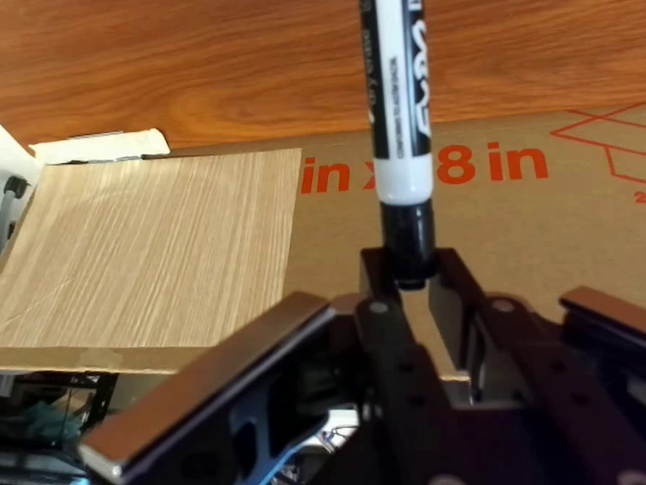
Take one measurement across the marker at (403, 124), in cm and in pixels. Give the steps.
Physical span ≈ 1.6 cm
Opposite edges: (371, 127), (430, 122)
Span in pixels = √((430 - 371)² + (127 - 122)²) = 59 px
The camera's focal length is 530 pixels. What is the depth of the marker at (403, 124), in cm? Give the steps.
Distance = focal length · physical span / span in pixels = 530 · 1.6 / 59 = 14.4 cm
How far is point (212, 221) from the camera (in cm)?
36.4
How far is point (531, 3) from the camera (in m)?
0.276
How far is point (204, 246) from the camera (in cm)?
35.4
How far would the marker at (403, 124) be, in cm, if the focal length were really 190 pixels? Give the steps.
Distance = focal length · physical span / span in pixels = 190 · 1.6 / 59 = 5.2 cm
